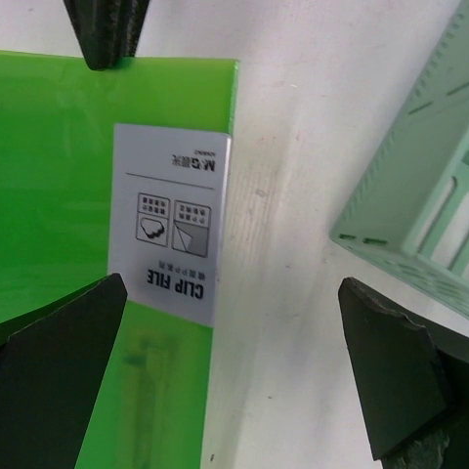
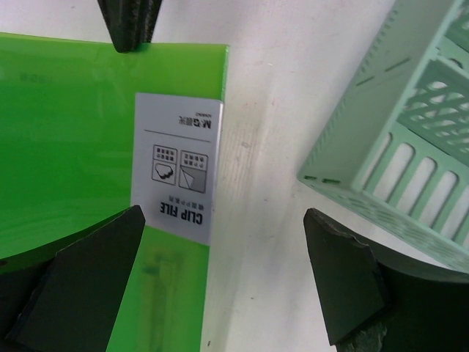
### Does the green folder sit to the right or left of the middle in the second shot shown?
left

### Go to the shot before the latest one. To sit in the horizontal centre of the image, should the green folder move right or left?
right

